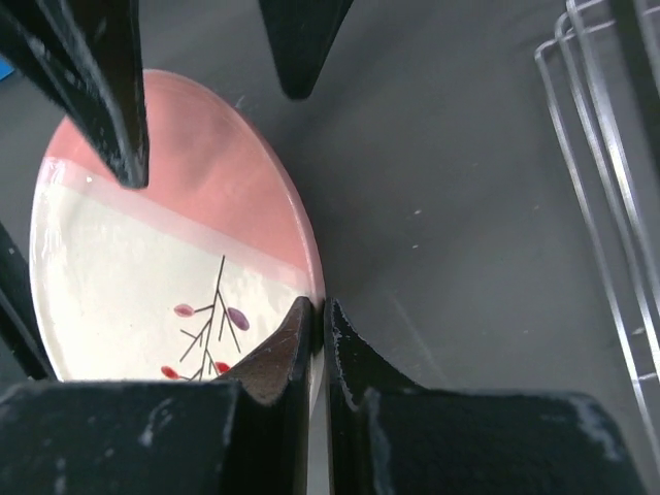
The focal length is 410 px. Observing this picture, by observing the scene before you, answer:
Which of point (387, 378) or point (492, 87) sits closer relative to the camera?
point (387, 378)

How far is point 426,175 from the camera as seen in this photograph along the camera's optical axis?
9.71 inches

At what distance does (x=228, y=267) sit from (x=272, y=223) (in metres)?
0.03

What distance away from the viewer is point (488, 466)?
0.101 ft

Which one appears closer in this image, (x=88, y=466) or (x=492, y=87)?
(x=88, y=466)

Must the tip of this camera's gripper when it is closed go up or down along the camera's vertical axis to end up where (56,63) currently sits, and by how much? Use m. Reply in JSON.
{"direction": "up", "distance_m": 0.070}

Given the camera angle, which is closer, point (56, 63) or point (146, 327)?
point (56, 63)

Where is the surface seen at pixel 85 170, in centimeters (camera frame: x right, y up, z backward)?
(-12.4, 4.1, -20.3)

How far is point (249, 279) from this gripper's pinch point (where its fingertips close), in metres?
0.03

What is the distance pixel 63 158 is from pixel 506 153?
0.25 metres

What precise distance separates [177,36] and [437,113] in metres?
0.17

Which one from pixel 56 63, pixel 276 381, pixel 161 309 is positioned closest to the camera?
pixel 276 381

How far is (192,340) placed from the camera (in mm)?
186

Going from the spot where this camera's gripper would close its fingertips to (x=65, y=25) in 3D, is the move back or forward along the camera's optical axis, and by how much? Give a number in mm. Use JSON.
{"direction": "back", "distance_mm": 59}

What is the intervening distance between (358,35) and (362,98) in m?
0.04

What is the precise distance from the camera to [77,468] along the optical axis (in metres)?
0.03

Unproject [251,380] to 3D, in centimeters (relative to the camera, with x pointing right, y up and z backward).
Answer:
(-1.5, -2.5, -7.7)

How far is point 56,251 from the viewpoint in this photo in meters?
0.23

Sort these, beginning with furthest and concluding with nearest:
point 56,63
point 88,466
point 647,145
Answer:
point 647,145
point 56,63
point 88,466

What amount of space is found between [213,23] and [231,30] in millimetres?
12

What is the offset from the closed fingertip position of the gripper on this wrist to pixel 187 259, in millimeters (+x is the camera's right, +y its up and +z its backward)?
(-59, 16, -29)

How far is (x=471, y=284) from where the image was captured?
0.25 meters

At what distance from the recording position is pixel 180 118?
0.535 feet

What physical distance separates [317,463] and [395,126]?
0.651 feet

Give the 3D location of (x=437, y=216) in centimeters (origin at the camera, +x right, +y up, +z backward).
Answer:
(6.6, 2.1, -24.7)

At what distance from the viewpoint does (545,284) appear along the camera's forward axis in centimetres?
24.7

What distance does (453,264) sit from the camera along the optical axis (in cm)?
24.8
